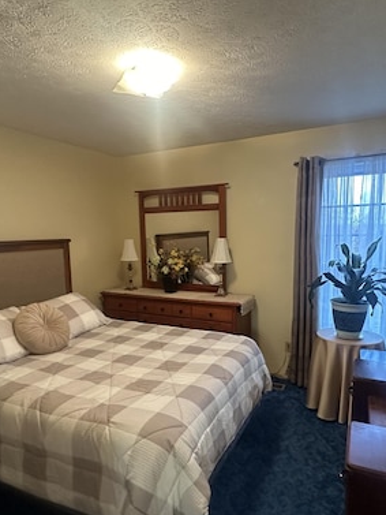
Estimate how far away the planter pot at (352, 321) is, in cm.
268.8
